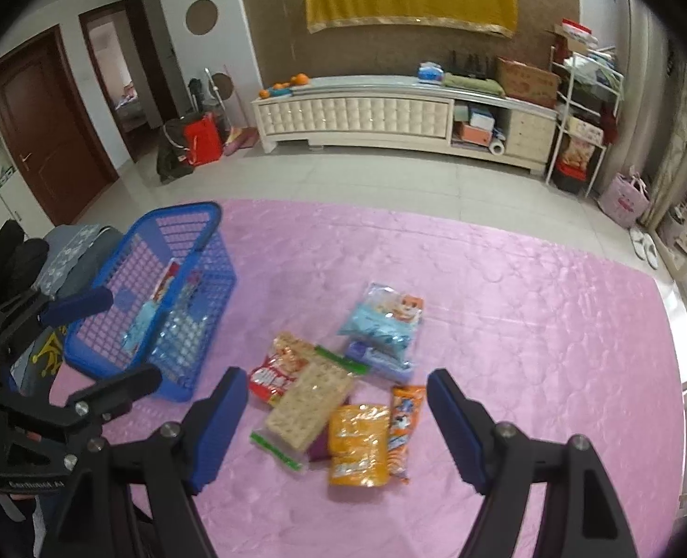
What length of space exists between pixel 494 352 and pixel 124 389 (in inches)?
13.72

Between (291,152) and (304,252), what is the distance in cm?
140.4

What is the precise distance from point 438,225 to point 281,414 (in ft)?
1.193

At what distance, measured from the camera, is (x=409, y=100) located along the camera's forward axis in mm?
1203

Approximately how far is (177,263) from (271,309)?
0.640 feet

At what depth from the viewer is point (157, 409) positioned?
286 millimetres

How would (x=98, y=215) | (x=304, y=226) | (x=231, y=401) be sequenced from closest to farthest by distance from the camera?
(x=231, y=401) → (x=304, y=226) → (x=98, y=215)

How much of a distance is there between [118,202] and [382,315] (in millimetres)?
2380

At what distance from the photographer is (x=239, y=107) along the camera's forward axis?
171.6cm

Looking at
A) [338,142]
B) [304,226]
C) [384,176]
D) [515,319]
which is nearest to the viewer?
[515,319]

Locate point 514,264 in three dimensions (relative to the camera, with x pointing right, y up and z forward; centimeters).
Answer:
(25.9, 2.4, 37.9)

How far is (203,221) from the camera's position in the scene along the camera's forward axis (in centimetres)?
35.2

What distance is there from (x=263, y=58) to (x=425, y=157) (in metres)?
1.261

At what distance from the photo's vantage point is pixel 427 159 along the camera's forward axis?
139.4cm

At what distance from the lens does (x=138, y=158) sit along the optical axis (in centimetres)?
233.1

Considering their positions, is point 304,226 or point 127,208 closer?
point 304,226

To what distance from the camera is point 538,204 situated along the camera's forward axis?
1120 mm

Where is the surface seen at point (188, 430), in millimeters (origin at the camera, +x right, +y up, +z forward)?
(-46, -44, 67)

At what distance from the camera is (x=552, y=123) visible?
1002mm

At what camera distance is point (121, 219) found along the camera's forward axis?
1500mm

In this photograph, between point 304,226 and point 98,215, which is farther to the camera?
point 98,215

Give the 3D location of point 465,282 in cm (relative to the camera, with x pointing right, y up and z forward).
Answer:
(16.7, -0.4, 36.9)
